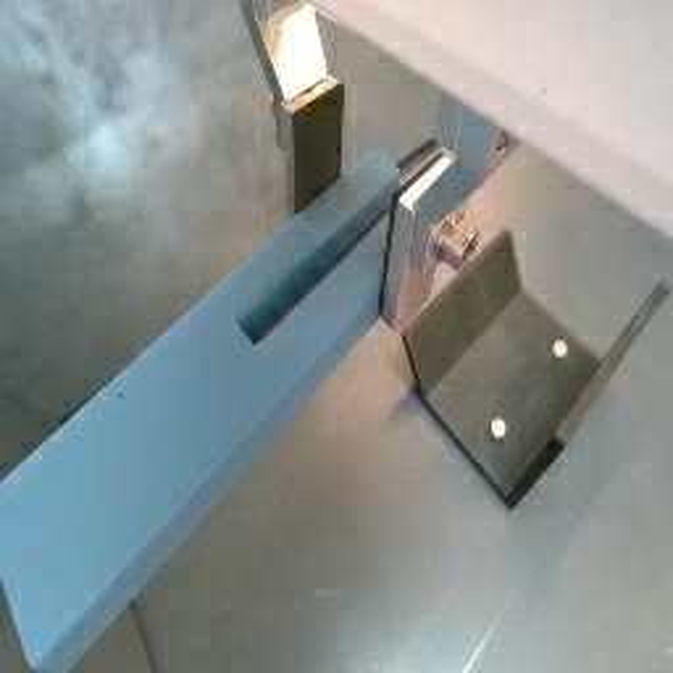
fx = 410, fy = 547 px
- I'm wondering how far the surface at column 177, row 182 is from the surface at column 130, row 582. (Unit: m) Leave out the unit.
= 0.255
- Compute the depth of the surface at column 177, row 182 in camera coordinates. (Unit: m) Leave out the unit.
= 0.308
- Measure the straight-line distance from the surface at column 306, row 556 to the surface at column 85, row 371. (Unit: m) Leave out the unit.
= 0.179
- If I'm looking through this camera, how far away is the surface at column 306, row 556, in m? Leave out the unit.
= 0.251
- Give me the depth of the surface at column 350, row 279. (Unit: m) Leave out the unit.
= 0.138
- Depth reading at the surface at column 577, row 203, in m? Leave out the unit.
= 0.394
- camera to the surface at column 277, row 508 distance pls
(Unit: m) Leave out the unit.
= 0.264
